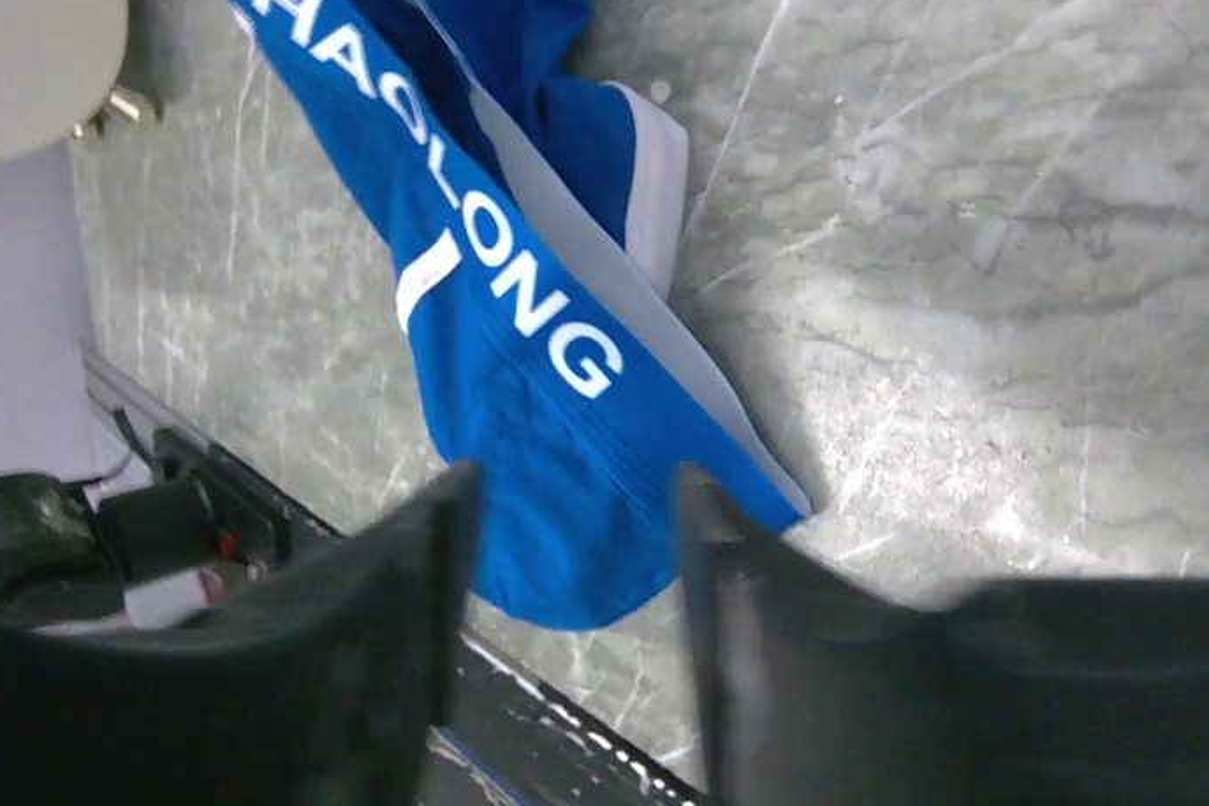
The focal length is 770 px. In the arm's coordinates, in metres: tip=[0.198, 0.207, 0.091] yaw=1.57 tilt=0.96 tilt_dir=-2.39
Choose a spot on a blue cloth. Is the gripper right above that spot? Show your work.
Blue cloth: pixel (576, 393)
Going straight down, the gripper lands at: (797, 400)
Offset right in the picture ≈ -0.039 m
Offset up in the picture ≈ 0.003 m
Picture right, in the arm's axes = (cos(yaw), sin(yaw)) = (cos(1.57), sin(1.57)) = (0.001, 1.000)
Picture up, in the arm's axes = (-sin(yaw), cos(yaw)) = (-1.000, 0.001)
Move = offset right · picture right + offset up · picture up = -0.039 · (0.001, 1.000) + 0.003 · (-1.000, 0.001) = (-0.003, -0.039) m
New position = tip + move = (0.198, 0.207) + (-0.003, -0.039) = (0.195, 0.168) m
Length of the move = √((-0.003)² + (-0.039)²) = 0.039 m
Lined up (within 0.02 m)? 0.039 ≥ 0.02, so no
